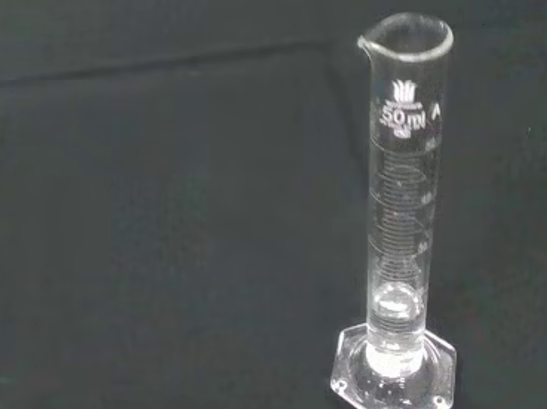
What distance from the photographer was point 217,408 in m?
0.438

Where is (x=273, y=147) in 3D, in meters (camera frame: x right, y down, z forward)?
(0.000, -0.036, 0.569)

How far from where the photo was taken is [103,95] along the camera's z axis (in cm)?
61.8

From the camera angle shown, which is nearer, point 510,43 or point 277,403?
point 277,403

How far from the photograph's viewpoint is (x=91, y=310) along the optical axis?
48.5 cm

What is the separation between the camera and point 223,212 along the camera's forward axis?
20.93 inches

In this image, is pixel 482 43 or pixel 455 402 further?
pixel 482 43

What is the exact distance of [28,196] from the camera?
0.550 m

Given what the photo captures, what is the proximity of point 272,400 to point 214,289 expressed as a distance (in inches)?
2.99

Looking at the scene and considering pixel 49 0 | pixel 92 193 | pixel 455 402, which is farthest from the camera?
pixel 49 0

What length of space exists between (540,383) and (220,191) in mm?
207

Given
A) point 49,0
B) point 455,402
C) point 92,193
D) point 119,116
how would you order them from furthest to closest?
point 49,0, point 119,116, point 92,193, point 455,402

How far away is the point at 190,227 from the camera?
52.4 centimetres

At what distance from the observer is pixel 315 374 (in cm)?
44.9

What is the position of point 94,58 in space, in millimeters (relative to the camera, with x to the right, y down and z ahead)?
(-131, -107, 651)

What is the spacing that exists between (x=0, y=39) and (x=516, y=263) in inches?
16.32

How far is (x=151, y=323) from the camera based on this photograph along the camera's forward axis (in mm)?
476

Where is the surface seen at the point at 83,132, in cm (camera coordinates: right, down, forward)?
(-12.6, -4.8, 59.1)

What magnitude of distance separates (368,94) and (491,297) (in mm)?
180

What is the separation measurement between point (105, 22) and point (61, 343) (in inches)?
11.85

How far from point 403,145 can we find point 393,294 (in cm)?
8.6

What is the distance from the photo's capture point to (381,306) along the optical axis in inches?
15.84

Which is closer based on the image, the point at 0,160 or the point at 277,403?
the point at 277,403
